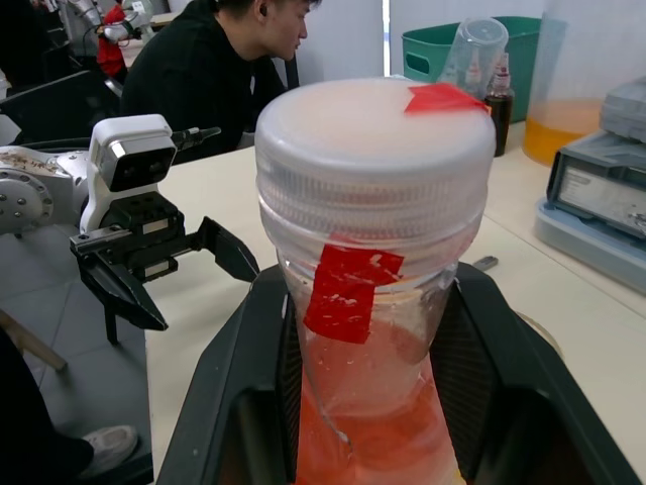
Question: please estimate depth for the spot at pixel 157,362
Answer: 12.5 in

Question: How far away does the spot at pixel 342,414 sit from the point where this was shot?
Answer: 3.4 in

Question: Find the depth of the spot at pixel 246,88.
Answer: 42.3 in

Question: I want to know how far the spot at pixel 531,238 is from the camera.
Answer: 17.0 in

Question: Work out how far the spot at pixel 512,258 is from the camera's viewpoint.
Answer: 16.1 in

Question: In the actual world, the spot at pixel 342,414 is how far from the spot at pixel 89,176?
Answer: 10.1 in

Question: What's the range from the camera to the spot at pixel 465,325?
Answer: 2.6 in

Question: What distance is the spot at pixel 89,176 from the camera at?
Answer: 10.5 in

